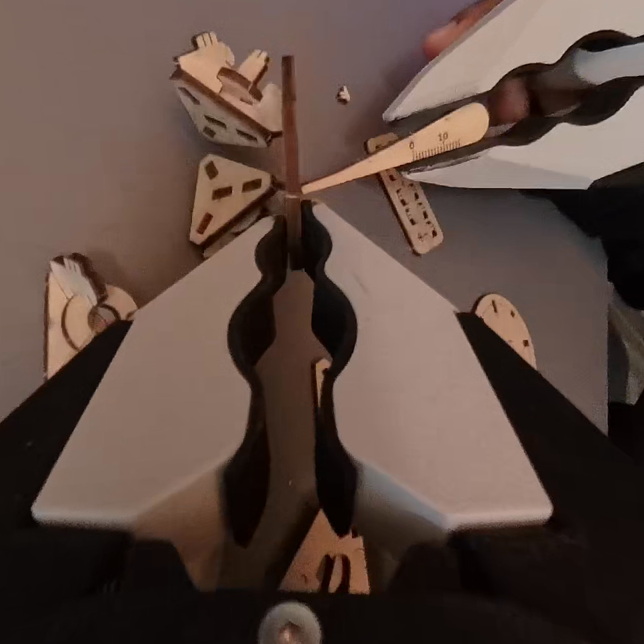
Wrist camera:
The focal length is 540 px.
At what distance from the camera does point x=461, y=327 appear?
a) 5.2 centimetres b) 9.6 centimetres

b

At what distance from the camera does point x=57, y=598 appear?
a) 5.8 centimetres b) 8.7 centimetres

a

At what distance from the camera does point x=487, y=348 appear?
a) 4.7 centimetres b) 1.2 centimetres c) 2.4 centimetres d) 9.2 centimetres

d

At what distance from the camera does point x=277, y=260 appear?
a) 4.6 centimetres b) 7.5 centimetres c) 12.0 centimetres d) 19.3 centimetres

c

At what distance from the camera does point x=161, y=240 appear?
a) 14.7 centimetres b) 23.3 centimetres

a

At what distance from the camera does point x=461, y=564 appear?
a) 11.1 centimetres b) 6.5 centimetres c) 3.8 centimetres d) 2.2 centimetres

b

